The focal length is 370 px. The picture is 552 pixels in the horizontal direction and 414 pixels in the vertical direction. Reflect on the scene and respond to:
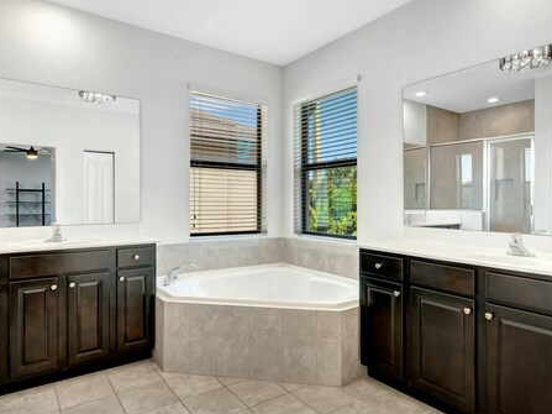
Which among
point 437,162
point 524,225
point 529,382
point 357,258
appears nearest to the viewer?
point 529,382

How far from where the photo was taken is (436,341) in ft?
6.96

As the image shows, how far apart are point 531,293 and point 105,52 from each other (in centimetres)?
332

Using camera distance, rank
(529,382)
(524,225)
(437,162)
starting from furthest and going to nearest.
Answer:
1. (437,162)
2. (524,225)
3. (529,382)

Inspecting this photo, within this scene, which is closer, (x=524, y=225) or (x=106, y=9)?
(x=524, y=225)

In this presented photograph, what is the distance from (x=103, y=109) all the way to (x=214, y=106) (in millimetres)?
1013

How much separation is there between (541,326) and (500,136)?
1143 mm

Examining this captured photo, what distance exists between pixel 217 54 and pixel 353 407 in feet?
10.4

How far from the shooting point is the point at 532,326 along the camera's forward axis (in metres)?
1.72

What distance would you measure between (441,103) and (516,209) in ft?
2.90

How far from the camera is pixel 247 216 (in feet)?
12.8

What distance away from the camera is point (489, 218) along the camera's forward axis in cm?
233

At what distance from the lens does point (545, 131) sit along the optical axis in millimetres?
2089

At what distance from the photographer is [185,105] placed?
135 inches

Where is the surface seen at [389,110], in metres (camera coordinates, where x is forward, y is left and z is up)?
(2.93, -0.89, 0.75)

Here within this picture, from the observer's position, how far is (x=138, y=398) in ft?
7.55

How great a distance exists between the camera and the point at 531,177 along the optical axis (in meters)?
2.12

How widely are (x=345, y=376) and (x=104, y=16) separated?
328 cm

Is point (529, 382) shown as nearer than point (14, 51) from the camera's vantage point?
Yes

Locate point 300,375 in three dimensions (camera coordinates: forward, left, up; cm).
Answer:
(252, -17, -114)

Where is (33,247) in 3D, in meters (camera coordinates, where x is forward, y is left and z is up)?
(2.43, 1.56, -0.27)

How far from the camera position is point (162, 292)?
2.84 m

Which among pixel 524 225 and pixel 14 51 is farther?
pixel 14 51
